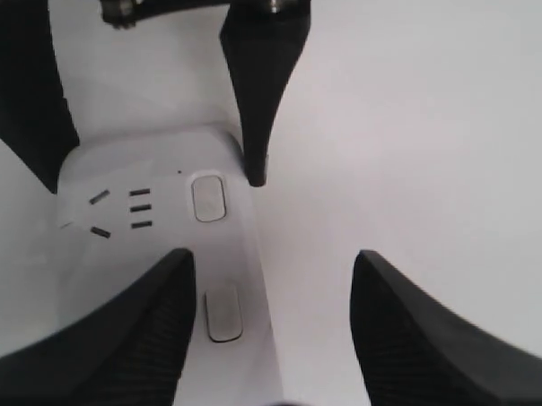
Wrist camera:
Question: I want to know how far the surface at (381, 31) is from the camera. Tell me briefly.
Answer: Approximately 0.227 m.

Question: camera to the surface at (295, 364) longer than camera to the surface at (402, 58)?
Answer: no

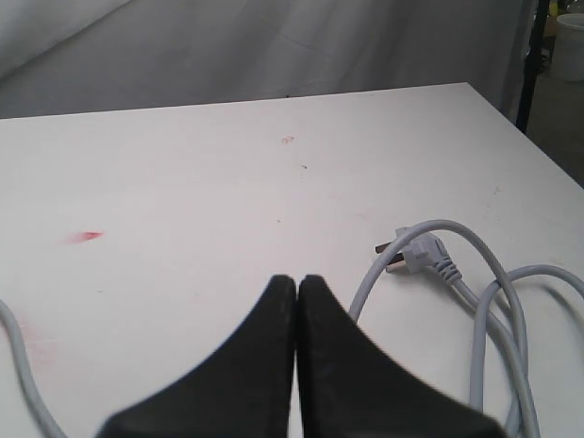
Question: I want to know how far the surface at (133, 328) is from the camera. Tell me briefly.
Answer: Approximately 0.339 m.

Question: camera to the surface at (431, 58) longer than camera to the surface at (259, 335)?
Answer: yes

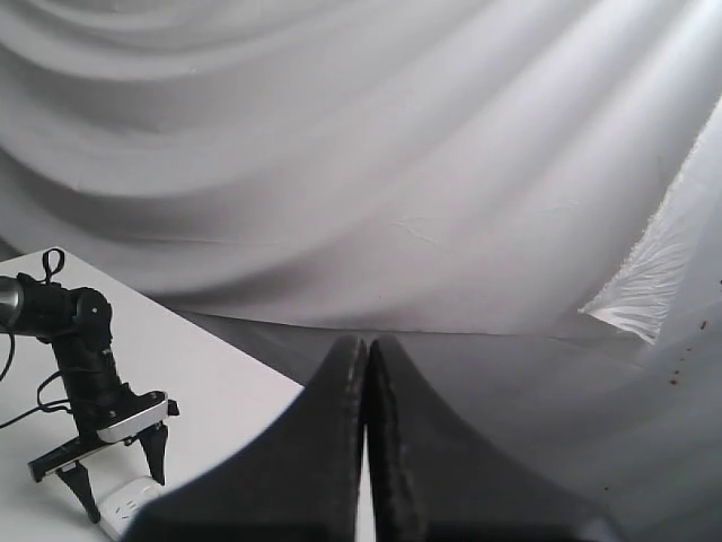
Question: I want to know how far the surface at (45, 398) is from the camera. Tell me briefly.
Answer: Approximately 0.807 m.

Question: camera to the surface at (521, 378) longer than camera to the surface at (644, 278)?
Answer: yes

